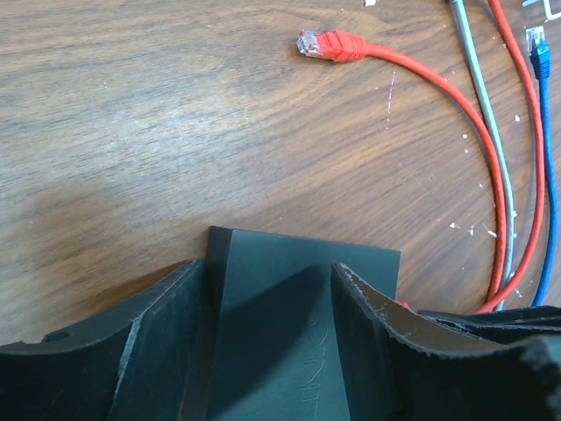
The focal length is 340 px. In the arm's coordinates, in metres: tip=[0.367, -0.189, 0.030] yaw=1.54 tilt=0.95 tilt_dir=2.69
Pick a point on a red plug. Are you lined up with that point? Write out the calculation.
Red plug: at (337, 46)
Spot straight below the gripper: (267, 269)
Error right in the image: about 0.045 m
Error up in the image: about 0.112 m
Image right, in the arm's axes = (cos(yaw), sin(yaw)) = (cos(1.54), sin(1.54)) = (0.031, 1.000)
Image up, in the arm's axes = (-sin(yaw), cos(yaw)) = (-1.000, 0.031)
Move = error right * image right + error up * image up = 0.045 * (0.031, 1.000) + 0.112 * (-1.000, 0.031) = (-0.111, 0.048) m
Target = tip + move = (0.367, -0.189) + (-0.111, 0.048) = (0.256, -0.141) m
Length of the move = sqrt((-0.111)^2 + 0.048^2) = 0.121 m
Lined up (within 0.02 m)? 0.121 >= 0.02, so no
